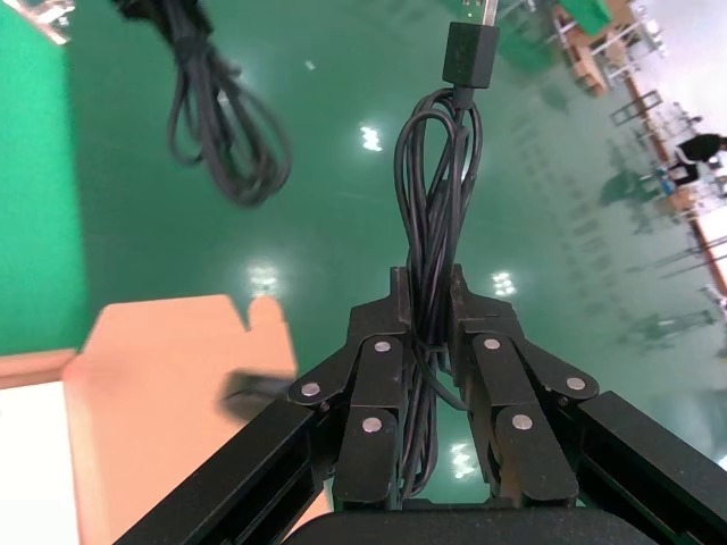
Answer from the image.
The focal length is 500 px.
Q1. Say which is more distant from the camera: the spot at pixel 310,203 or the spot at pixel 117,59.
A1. the spot at pixel 310,203

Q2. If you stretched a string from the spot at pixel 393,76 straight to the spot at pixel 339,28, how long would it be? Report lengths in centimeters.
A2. about 17.8cm

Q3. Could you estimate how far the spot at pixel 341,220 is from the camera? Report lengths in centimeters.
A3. about 90.3cm

